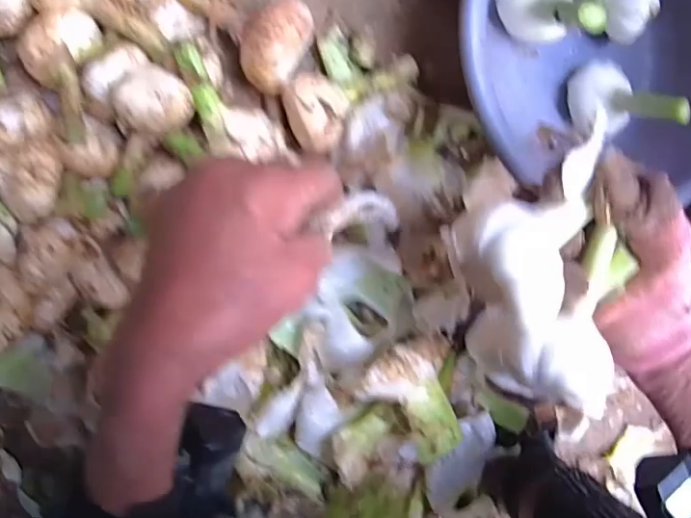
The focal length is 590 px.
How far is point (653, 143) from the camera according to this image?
1.400 feet

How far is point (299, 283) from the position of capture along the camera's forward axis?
0.753 ft

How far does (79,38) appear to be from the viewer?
1.052 feet

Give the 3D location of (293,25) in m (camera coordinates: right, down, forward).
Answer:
(-0.030, -0.137, 0.328)

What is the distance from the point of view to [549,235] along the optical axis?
0.804 ft

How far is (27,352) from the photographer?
379 millimetres

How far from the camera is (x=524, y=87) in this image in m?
0.411

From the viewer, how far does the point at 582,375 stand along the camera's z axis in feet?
1.545

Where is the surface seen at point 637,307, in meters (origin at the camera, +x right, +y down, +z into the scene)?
(0.151, 0.024, 0.278)

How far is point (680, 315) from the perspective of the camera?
10.81 inches

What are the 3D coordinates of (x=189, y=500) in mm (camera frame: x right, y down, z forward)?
(-75, 116, 260)

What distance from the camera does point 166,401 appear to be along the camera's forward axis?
0.698ft
